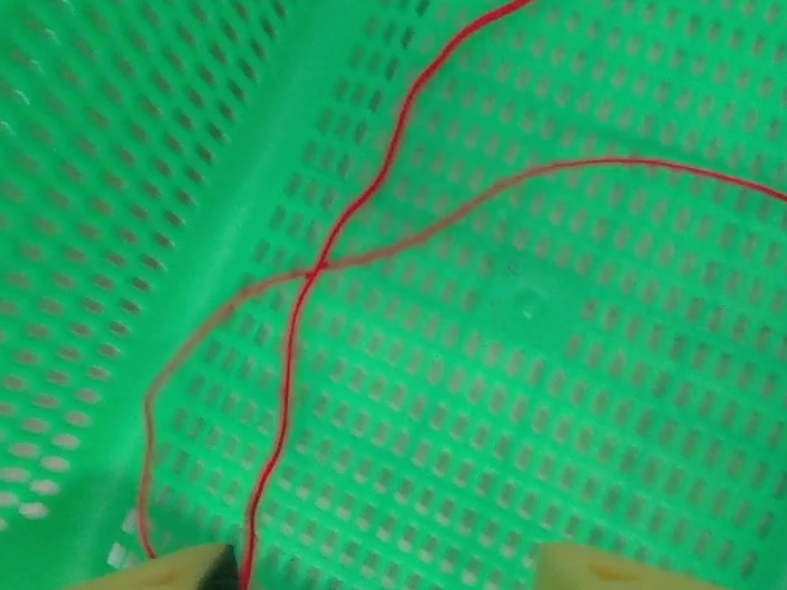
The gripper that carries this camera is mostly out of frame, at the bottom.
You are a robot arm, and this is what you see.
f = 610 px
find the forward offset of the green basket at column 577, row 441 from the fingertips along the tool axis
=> 0.074 metres
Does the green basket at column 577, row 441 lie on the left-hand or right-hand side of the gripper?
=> Right
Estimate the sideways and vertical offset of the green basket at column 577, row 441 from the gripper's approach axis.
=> 0.054 metres to the right and 0.026 metres down
